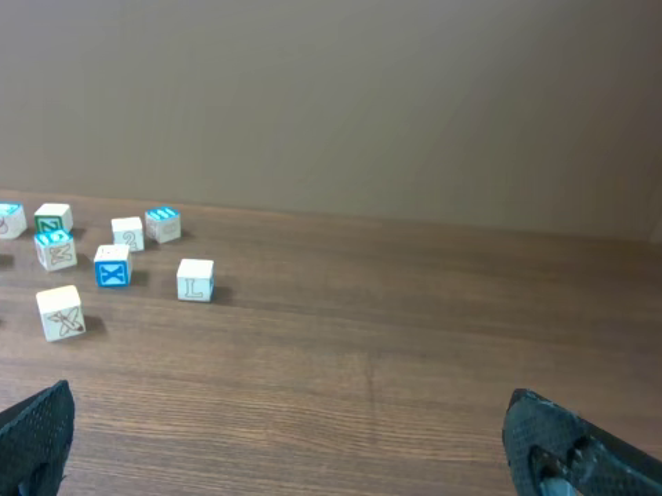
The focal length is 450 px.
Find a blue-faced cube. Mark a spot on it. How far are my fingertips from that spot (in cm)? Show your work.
Where the fingertips would meet: pixel (288, 410), depth ~ 9.5 cm
Blue-faced cube: pixel (197, 269), depth ~ 42.0 cm
Ahead = object depth - fingertip depth = 42.0 - 9.5 = 32.5 cm
Right of the fingertips ~ -8.6 cm
Down from the fingertips ~ -1.3 cm
Distance = sqrt(ahead**2 + right**2 + down**2) = sqrt(32.5**2 + (-8.6)**2 + (-1.3)**2) = 33.6 cm
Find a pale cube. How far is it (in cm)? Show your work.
Location: (59, 303)
Opposite edges: (55, 288), (66, 336)
Apparent span = sqrt((66 - 55)**2 + (336 - 288)**2) = 49 px
Actual span ~ 4.1 cm
Depth = focal length * actual span / apparent span = 450 * 4.1 / 49 = 37.7 cm
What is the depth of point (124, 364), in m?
0.34
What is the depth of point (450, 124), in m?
0.57
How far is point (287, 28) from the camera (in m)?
0.53
